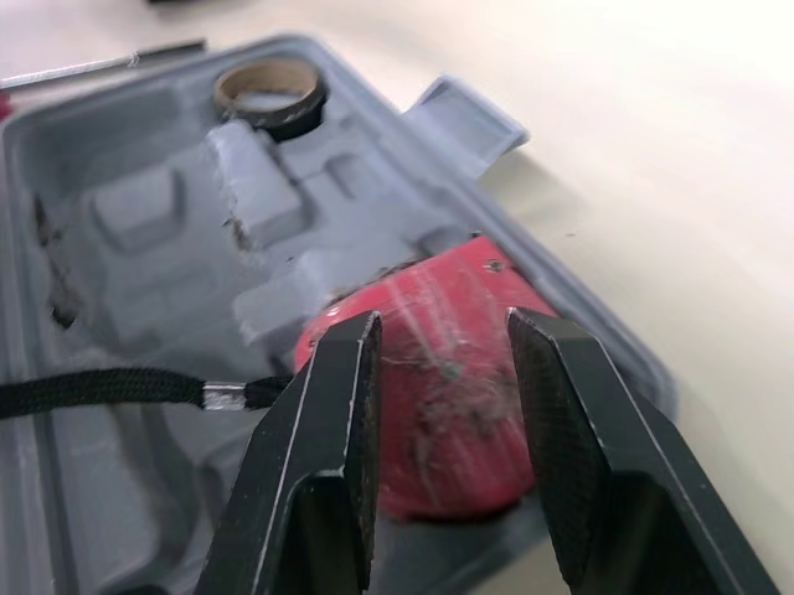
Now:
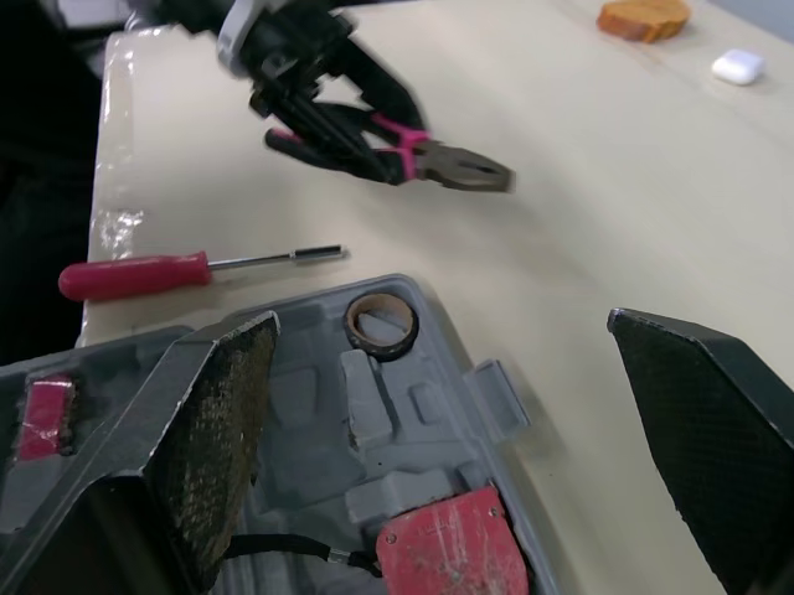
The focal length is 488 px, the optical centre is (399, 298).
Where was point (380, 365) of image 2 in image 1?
[276, 142]
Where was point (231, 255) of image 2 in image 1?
[40, 76]
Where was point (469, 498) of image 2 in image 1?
[448, 257]
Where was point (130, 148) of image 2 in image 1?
out of view
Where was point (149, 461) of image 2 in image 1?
on the gripper
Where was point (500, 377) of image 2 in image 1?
[462, 100]
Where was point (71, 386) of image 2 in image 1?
out of view
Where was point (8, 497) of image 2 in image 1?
out of view
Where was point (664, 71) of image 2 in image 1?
out of view
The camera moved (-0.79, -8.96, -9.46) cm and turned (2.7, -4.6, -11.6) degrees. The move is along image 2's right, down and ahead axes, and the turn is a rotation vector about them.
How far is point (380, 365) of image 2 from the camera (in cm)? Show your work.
In image 1: (276, 142)
Lens distortion: small
With the camera's turn undone = (276, 142) rotated by (-2.7, 4.6, 11.6) degrees = (349, 152)
Parallax in y = 152 − 365 = -213 px
Pixels from centre = 152 − 298 = -146 px
Depth = (focal length × move down − pixels from centre × move ahead) ÷ parallax = (488 × (-8.96) − (-146) × (-9.46)) ÷ (-213) = (-4372.48 − 1381.16) ÷ (-213) = -5753.64 ÷ (-213) = 27.0 cm
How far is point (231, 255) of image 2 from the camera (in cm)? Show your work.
In image 1: (40, 76)
Lens distortion: small
With the camera's turn undone = (40, 76) rotated by (-2.7, 4.6, 11.6) degrees = (149, 54)
Parallax in y = 54 − 255 = -201 px
Pixels from centre = 54 − 298 = -244 px
Depth = (focal length × move down − pixels from centre × move ahead) ÷ parallax = (488 × (-8.96) − (-244) × (-9.46)) ÷ (-201) = (-4372.48 − 2308.24) ÷ (-201) = -6680.72 ÷ (-201) = 33.2 cm
